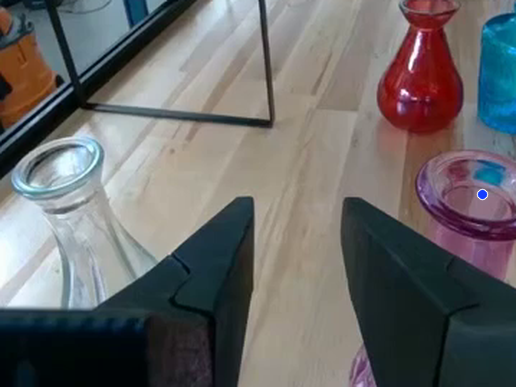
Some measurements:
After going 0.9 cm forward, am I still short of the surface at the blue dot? yes
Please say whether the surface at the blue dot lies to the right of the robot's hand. yes
